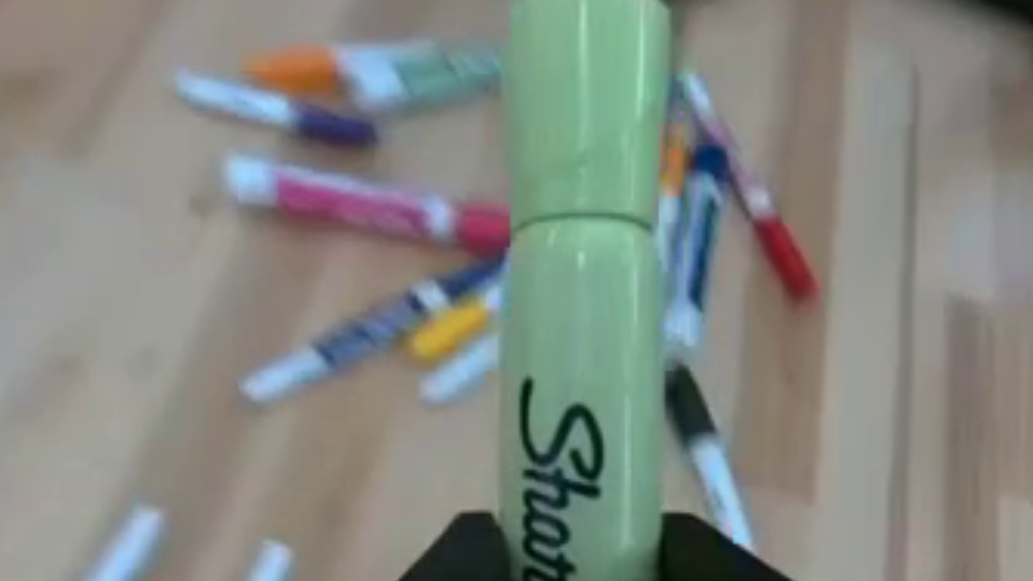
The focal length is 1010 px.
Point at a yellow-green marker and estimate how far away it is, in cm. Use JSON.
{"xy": [586, 57], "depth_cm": 9.0}
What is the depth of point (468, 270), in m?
0.418
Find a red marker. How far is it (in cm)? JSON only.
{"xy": [777, 242], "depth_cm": 46.2}
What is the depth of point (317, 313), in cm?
40.0
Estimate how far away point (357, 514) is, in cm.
36.6
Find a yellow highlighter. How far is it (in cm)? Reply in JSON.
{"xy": [462, 322], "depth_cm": 40.5}
